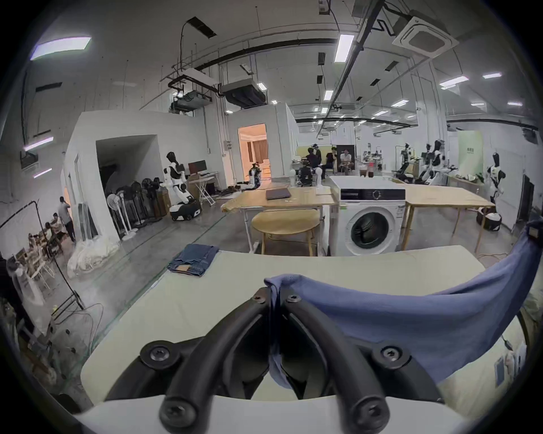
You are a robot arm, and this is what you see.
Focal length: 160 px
Q: What distance is the round stool at (284,222) from the camera at, in meters? Tell me briefly.
A: Maybe 1.64 m.
Q: How much farther than point (255,102) is point (236,177) from the camera, in meters? Tell me briefly.
A: 1.51 m, approximately.
Q: Please determine whether point (192,186) is closer to the camera than point (382,228). Write 1 for yes and 0 for no.
A: 0
Q: How far does point (256,247) lie from the point of view of this shot, in meters? Tell me briefly.
A: Looks like 1.91 m.
Q: Which would the camera see as farther away: point (341,232) or point (236,249)? Answer in a sentence.
A: Point (236,249) is further away.
Q: What's the straight distance from point (341,232) over to the round stool at (284,222), in meters? Answer in a sentence.
A: They're about 0.61 m apart.
